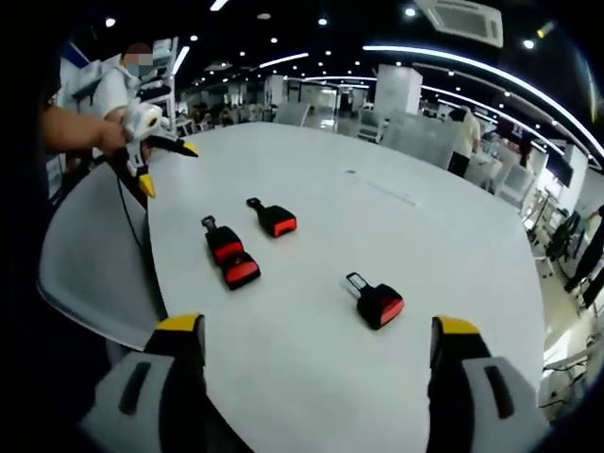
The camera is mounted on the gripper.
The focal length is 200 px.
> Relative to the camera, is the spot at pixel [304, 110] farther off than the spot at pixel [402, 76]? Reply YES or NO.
NO
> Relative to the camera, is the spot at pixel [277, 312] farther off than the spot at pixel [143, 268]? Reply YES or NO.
NO
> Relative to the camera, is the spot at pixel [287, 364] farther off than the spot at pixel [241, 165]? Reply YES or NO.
NO
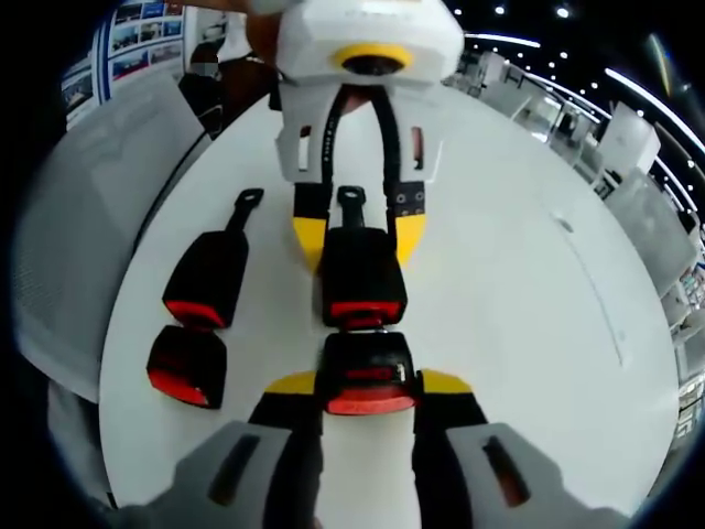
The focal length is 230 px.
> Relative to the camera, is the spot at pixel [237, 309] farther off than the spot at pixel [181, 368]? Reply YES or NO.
YES
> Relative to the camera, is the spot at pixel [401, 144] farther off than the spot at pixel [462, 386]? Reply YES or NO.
YES
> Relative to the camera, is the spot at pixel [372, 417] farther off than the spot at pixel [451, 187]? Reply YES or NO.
NO
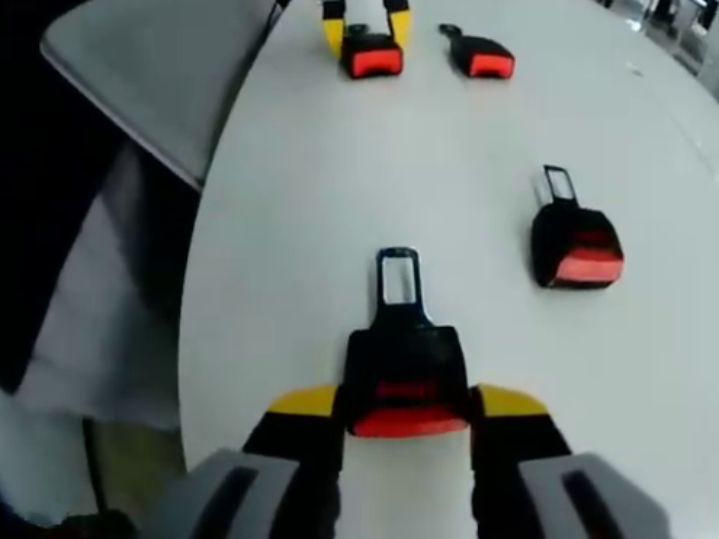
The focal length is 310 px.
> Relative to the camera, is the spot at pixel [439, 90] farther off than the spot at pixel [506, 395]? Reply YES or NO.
YES
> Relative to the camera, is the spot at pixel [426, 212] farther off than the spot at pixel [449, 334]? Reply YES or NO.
YES
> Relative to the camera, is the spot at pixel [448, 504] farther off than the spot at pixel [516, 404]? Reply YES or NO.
YES
